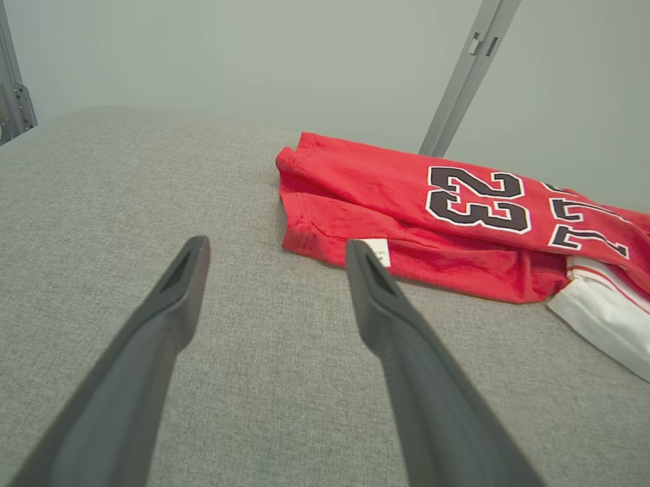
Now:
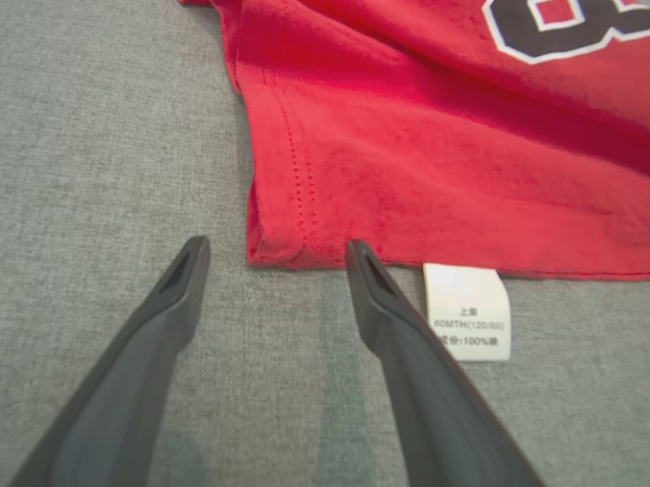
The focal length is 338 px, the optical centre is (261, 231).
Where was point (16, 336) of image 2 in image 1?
[278, 344]
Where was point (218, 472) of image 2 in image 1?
[370, 414]
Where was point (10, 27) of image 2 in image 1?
[244, 208]
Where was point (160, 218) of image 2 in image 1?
[329, 301]
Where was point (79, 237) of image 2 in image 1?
[296, 306]
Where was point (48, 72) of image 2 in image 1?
[267, 231]
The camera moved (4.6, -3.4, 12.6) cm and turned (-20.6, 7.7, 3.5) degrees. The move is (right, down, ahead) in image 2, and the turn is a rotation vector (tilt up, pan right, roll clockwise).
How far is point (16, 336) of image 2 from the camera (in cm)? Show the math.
Match in image 1: (278, 344)
Lens distortion: too large to triangulate
Depth by eye ≈ 8.4 cm
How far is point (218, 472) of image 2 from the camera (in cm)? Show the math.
Match in image 1: (370, 414)
Lens distortion: small
With the camera's turn undone = (370, 414) rotated by (20.6, -7.7, -3.5) degrees = (318, 270)
Disparity in y = 270 − 472 = -202 px
Pixels from centre = 270 − 231 = 39 px
Depth = (focal length × move down − pixels from centre × move ahead) / disparity = (338 × (-3.4) − 39 × 12.6) / (-202) = (-1149.2 − 491.4) / (-202) = -1640.6 / (-202) = 8.1 cm
